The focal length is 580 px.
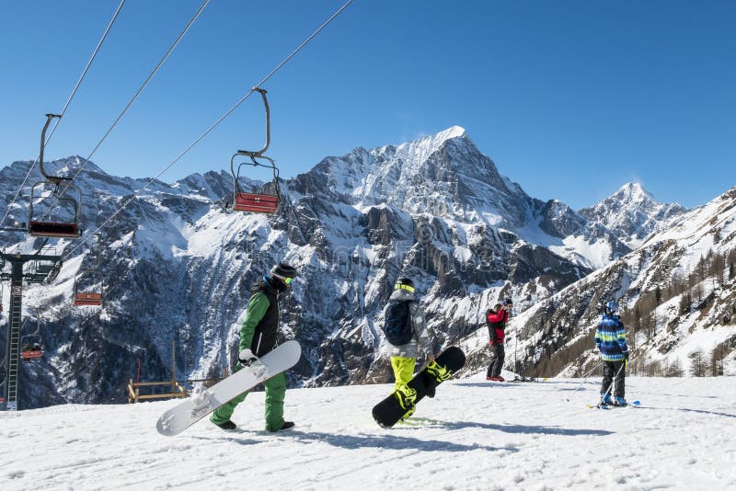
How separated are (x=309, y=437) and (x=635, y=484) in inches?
178

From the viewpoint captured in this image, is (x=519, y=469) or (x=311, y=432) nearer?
(x=519, y=469)

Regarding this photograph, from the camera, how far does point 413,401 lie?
9305mm

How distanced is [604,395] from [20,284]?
84.4 feet

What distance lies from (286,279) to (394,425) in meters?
2.98

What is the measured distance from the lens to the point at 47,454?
25.6 ft

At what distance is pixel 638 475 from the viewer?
6.23 metres

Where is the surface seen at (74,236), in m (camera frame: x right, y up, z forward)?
(-10.50, 0.31, 20.89)

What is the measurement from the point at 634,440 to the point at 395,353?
3.74m

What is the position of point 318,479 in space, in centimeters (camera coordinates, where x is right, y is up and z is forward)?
(-53, -253, 631)

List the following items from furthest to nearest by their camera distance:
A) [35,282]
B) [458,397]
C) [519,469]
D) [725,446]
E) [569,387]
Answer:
[35,282] → [569,387] → [458,397] → [725,446] → [519,469]

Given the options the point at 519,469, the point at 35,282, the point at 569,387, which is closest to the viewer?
the point at 519,469

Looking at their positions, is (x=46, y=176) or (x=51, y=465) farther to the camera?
(x=46, y=176)

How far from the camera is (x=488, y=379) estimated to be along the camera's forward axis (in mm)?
18812

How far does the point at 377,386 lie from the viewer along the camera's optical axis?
1753 cm

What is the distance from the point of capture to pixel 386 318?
31.4 ft

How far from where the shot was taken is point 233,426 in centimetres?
914

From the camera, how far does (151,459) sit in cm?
738

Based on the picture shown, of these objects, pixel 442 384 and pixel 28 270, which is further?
pixel 28 270

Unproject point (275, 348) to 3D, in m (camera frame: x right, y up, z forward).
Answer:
(-1.40, -1.56, 8.84)

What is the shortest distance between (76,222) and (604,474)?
65.3 feet

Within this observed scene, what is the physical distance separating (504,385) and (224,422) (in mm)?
10025

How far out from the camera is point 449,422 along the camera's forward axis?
32.4 feet
